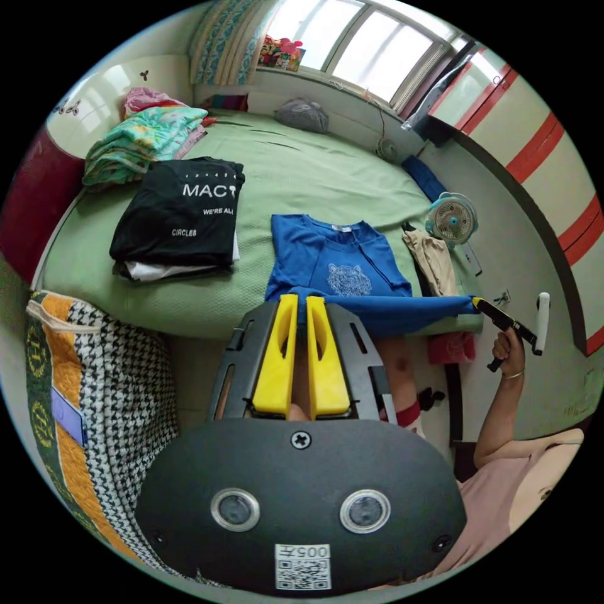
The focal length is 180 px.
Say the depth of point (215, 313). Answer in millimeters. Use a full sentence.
Looking through the camera, point (215, 313) is about 386 mm away.
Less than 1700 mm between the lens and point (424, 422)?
yes
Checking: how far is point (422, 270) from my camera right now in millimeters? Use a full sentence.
The distance between the camera and point (422, 270) comes out to 639 mm.
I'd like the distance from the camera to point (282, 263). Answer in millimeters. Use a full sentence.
Point (282, 263) is at a depth of 463 mm.
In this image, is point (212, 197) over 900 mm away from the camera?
no
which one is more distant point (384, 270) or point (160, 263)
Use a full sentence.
Looking at point (384, 270) and point (160, 263), the one further back is point (384, 270).
